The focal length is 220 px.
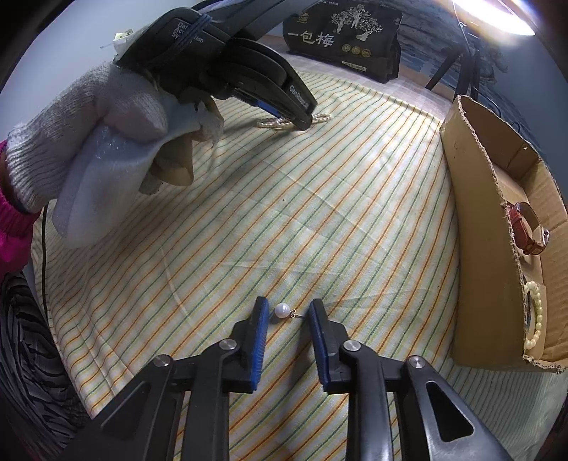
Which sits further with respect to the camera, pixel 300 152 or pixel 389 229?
pixel 300 152

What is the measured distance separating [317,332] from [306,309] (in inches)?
1.20

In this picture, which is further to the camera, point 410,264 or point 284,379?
point 410,264

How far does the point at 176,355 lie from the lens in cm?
11.0

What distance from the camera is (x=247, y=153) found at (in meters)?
0.176

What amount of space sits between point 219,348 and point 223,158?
15.6 cm

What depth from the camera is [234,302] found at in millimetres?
124

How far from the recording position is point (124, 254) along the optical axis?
14.1 centimetres

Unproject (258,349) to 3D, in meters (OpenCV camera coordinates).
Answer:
(-0.011, 0.040, 0.077)

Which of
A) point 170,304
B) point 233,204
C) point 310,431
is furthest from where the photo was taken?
point 233,204

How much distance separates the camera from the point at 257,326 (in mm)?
91

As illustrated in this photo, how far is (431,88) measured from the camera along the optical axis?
0.267m

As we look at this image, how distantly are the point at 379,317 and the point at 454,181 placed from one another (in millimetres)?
144

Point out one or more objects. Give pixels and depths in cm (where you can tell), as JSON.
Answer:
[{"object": "bead bracelet", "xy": [535, 315]}, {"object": "cardboard box", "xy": [476, 220]}, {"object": "brown strap watch", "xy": [529, 231]}, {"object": "pearl earring", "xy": [283, 310], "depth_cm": 11.8}]

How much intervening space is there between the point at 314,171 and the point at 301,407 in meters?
0.162

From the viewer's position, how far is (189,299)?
0.125 m

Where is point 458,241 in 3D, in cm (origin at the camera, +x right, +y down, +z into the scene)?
(13.4, -0.4, 13.1)

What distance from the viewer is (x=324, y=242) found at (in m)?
0.137
